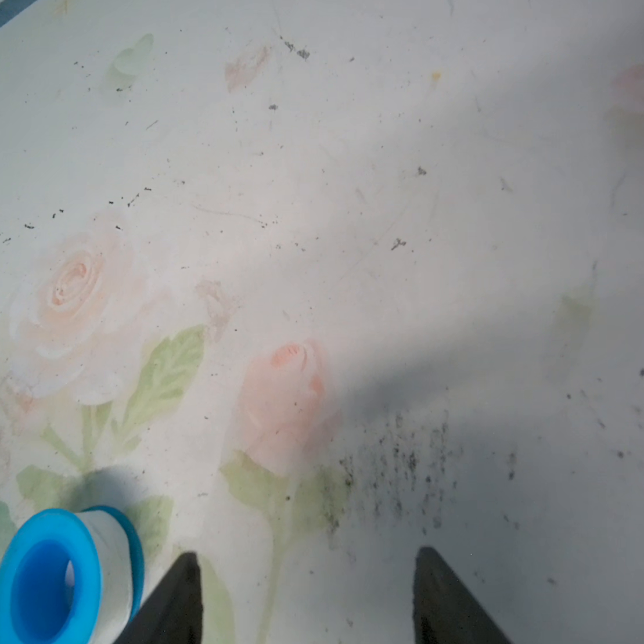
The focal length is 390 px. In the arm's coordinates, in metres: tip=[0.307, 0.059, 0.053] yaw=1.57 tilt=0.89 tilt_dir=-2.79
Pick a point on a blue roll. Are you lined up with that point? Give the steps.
Blue roll: pixel (61, 590)
Spot straight below the gripper: (348, 545)
Gap right in the image: about -0.121 m
Gap up in the image: about -0.021 m
Image right, in the arm's axes = (cos(yaw), sin(yaw)) = (cos(1.57), sin(1.57)) = (0.001, 1.000)
Image up, in the arm's axes = (-sin(yaw), cos(yaw)) = (-1.000, 0.001)
Move = gap right * image right + gap up * image up = -0.121 * (0.001, 1.000) + (-0.021) * (-1.000, 0.001) = (0.021, -0.121) m
Goal = tip + move = (0.307, 0.059) + (0.021, -0.121) = (0.328, -0.062) m
Distance to move = sqrt(0.021^2 + (-0.121)^2) = 0.123 m
Lined up (within 0.02 m)? 0.123 >= 0.02, so no
